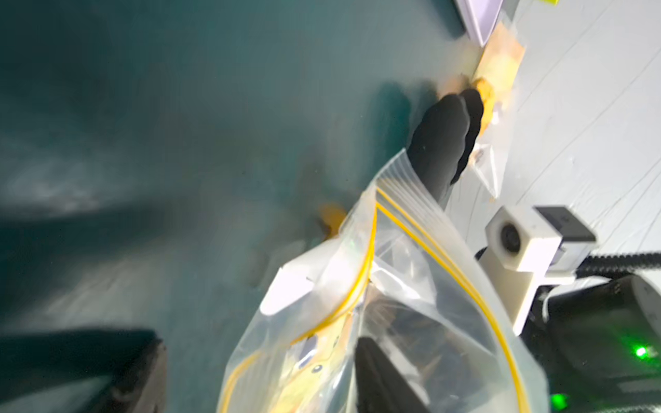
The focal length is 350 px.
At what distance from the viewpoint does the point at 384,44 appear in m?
0.155

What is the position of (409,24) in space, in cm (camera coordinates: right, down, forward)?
(3.7, -8.5, 17.4)

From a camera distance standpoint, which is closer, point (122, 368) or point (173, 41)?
point (173, 41)

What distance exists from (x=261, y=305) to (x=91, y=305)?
77 millimetres

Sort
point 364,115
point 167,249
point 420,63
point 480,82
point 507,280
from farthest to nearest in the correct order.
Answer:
point 480,82 > point 507,280 > point 420,63 > point 364,115 > point 167,249

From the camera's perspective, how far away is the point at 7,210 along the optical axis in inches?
1.74

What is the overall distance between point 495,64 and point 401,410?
472mm

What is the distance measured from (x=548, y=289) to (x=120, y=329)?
12.80 inches

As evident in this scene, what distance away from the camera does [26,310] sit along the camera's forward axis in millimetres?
53

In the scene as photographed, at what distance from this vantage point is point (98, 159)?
5.4 cm

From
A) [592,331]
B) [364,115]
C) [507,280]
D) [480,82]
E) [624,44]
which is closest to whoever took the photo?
[364,115]

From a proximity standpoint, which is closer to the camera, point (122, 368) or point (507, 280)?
point (122, 368)

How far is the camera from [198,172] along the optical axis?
0.258ft

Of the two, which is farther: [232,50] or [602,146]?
[602,146]

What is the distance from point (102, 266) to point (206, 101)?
0.127 feet

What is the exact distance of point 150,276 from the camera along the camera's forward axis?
77 millimetres

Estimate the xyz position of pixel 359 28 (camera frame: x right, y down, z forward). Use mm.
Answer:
(10, -62, 128)

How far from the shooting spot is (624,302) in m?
0.296

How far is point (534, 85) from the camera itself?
686 mm

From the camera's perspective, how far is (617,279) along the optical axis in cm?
30.5

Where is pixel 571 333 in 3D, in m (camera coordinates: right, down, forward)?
(0.170, 0.083, 0.309)

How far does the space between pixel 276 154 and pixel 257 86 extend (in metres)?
0.025
